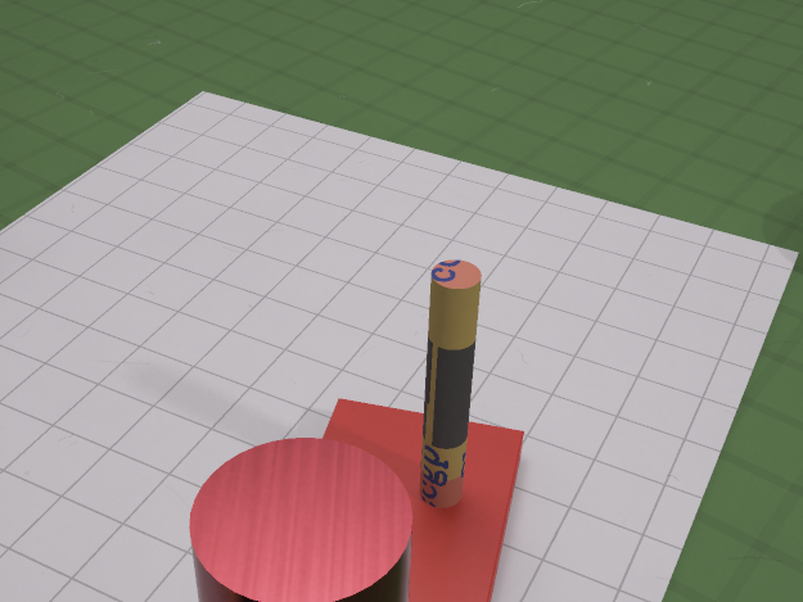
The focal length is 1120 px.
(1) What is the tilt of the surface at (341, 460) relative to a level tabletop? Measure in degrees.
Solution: 0
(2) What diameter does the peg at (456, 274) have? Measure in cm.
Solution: 1.1
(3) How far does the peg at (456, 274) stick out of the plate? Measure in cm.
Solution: 7.0
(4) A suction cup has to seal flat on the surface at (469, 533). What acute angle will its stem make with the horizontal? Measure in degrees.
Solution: 90
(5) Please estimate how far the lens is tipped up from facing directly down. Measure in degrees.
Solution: 53
